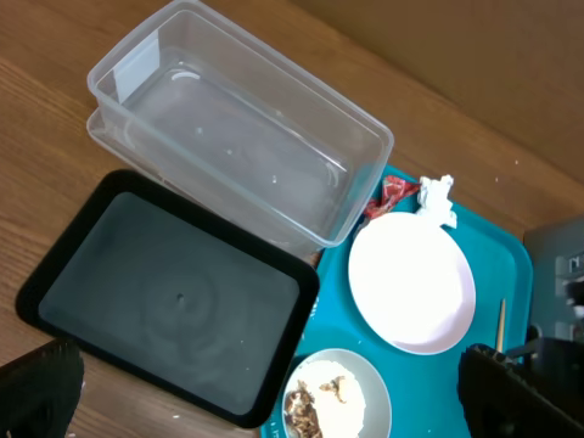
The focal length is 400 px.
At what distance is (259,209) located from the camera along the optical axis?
408 millimetres

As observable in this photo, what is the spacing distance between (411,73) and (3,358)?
0.700 meters

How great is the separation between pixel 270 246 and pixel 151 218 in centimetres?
14.2

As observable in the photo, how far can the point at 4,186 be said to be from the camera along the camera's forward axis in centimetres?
41.2

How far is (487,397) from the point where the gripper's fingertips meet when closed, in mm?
48

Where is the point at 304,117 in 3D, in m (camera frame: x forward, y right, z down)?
(0.531, 0.016, -0.136)

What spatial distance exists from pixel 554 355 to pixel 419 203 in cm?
26.1

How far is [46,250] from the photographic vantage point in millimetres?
404

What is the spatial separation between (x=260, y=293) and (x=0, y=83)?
39.9 centimetres

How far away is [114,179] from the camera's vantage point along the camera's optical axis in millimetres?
439

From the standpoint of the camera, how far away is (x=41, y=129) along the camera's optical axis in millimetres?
448

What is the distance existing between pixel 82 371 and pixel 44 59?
524 millimetres

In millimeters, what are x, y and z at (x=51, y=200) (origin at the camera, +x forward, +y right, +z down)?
(423, -267, -21)

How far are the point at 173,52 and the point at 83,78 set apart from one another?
119mm

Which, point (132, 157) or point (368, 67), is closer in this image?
point (132, 157)

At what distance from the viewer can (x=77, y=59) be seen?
49.6 centimetres

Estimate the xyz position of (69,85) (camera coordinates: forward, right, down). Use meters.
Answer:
(0.480, -0.279, -0.167)

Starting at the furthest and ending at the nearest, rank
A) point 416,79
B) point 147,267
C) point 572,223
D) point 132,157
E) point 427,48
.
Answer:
point 416,79
point 427,48
point 572,223
point 132,157
point 147,267

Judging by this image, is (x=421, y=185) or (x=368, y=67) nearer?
(x=421, y=185)

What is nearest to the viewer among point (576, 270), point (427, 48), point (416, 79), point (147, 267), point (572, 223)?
point (147, 267)

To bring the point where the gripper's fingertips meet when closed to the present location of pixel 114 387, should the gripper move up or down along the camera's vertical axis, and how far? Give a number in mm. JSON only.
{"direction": "down", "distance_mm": 132}

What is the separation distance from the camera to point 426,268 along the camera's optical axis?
1.809 ft

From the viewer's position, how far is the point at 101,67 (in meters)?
0.386

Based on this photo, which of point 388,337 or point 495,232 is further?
point 495,232

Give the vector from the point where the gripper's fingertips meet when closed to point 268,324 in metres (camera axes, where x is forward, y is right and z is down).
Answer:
(0.357, -0.022, 0.086)

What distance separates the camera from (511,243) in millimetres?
610

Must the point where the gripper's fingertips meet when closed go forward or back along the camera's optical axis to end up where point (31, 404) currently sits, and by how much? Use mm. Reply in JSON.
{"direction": "back", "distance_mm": 22}
